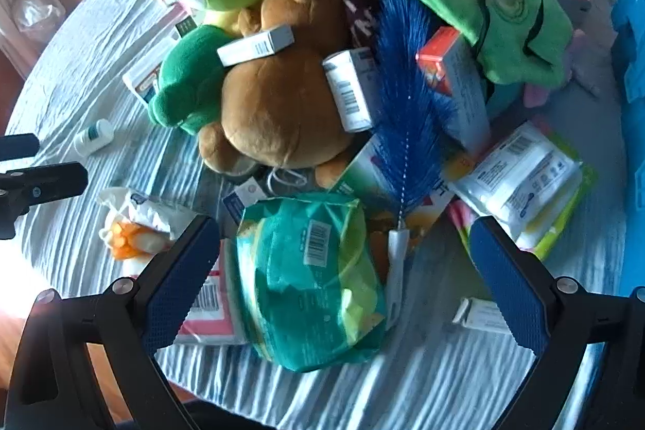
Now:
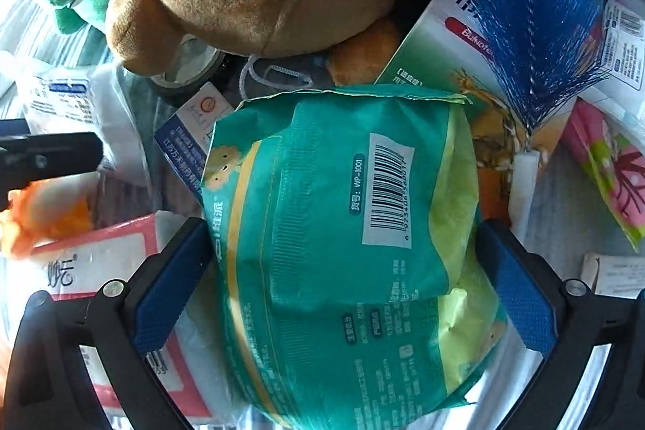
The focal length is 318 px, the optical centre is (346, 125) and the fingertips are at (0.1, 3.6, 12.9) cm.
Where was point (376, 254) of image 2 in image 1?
[309, 269]
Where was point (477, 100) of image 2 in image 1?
[382, 200]
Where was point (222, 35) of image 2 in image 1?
[259, 161]
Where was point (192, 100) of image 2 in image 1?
[243, 185]
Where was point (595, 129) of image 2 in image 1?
[466, 217]
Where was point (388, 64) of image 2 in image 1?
[340, 179]
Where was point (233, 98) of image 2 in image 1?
[264, 187]
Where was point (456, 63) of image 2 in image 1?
[374, 179]
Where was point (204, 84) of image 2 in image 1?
[250, 177]
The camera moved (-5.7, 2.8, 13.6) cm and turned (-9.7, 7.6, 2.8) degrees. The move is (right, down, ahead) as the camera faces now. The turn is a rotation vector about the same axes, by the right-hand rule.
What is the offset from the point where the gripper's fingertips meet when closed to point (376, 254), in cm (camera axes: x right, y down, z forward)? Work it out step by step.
Same point in image 1: (309, 269)
Lens distortion: small
Without the rotation = (309, 269) rotated by (9.7, -7.6, -2.8) degrees = (274, 213)
Shift in x = 274 - 376 = -102 px
Pixels from centre = 274 - 346 = -72 px
Depth = (focal length × move right - pixels from centre × move ahead) / shift = (318 × (-5.7) - (-72) × 13.6) / (-102) = (-1812.6 - (-979.2)) / (-102) = -833.4 / (-102) = 8.2 cm
Right of the camera ≈ 0.8 cm
Down from the camera ≈ 3.5 cm
Offset = (right, down, depth) - fingertips = (0.8, 3.5, 8.2) - (0.1, 3.6, 12.9) = (0.7, -0.1, -4.7) cm
Between the fingers? maybe
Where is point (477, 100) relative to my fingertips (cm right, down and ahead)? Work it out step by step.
Same point in image 1: (382, 200)
Lens distortion: small
Without the rotation = (382, 200) rotated by (9.7, -7.6, -2.8) degrees = (341, 144)
Shift in x = 341 - 477 = -136 px
Pixels from centre = 341 - 346 = -5 px
Depth = (focal length × move right - pixels from centre × move ahead) / shift = (318 × (-5.7) - (-5) × 13.6) / (-136) = (-1812.6 - (-68)) / (-136) = -1744.6 / (-136) = 12.8 cm
Right of the camera ≈ 5.6 cm
Down from the camera ≈ -1.1 cm
Offset = (right, down, depth) - fingertips = (5.6, -1.1, 12.8) - (0.1, 3.6, 12.9) = (5.5, -4.7, -0.1) cm
Between the fingers? no
